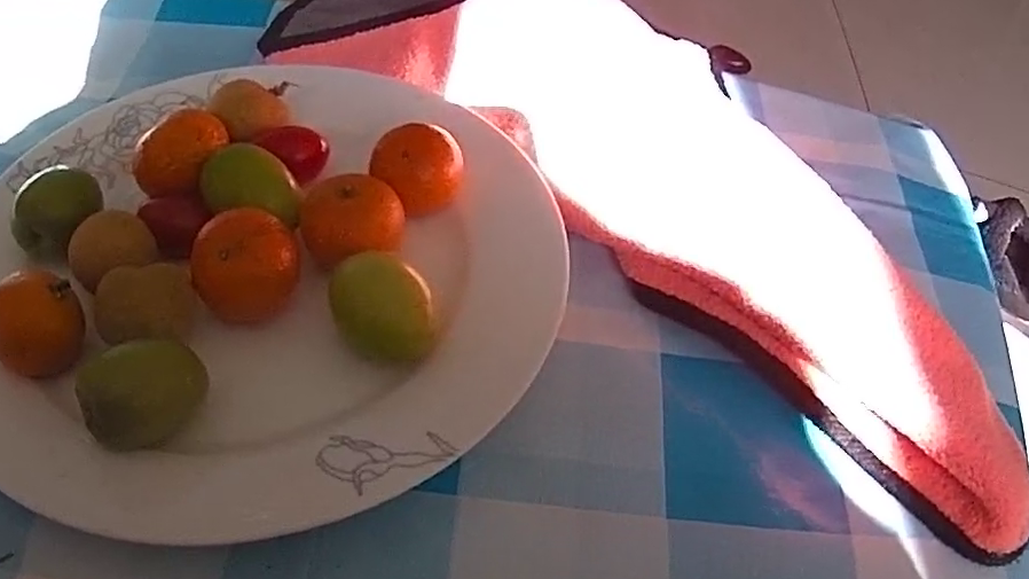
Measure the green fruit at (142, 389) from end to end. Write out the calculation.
Physical size ~ 2.7 cm
Edge pixels: (127, 343), (161, 443)
Apparent size = sqrt((161 - 127)**2 + (443 - 343)**2) = 106 px
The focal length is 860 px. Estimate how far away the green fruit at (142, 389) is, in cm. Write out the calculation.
Distance from the camera = focal length * physical size / apparent size = 860 * 2.7 / 106 = 21.9 cm
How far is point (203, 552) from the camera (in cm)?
20.9
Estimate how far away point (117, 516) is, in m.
0.200
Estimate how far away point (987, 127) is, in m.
0.922
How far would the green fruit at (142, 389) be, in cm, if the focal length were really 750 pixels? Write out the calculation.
Distance from the camera = focal length * physical size / apparent size = 750 * 2.7 / 106 = 19.1 cm
